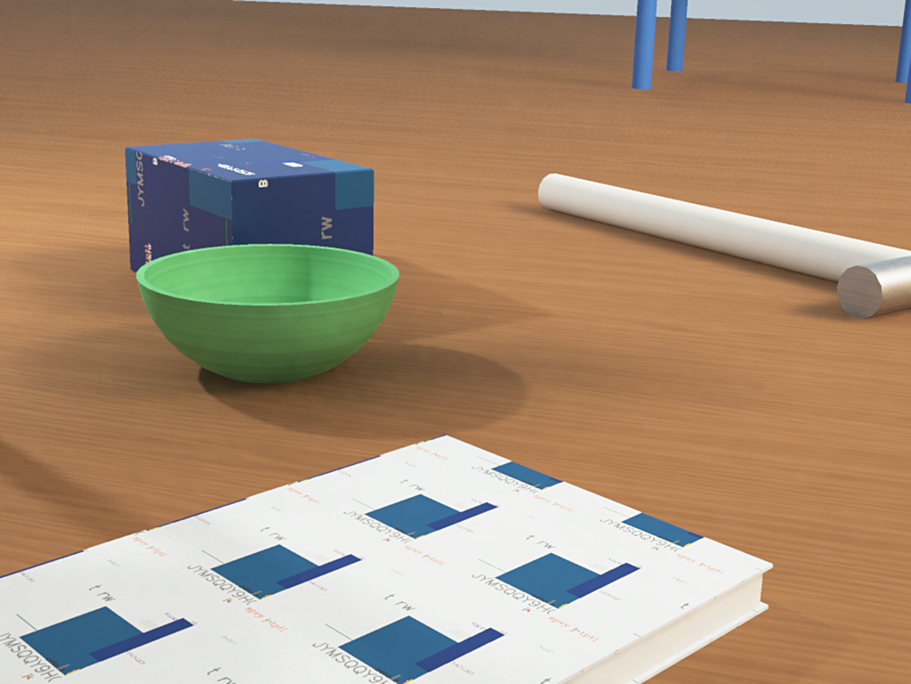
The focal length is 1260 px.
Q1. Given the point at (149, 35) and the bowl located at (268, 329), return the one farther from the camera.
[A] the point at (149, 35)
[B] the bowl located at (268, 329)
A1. [A] the point at (149, 35)

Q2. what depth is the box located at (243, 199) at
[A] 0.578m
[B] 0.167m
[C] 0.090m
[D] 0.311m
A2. [A] 0.578m

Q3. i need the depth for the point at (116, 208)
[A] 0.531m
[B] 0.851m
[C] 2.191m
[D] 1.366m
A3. [B] 0.851m

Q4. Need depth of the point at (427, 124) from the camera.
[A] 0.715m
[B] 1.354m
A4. [B] 1.354m

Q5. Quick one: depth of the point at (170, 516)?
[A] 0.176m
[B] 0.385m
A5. [B] 0.385m

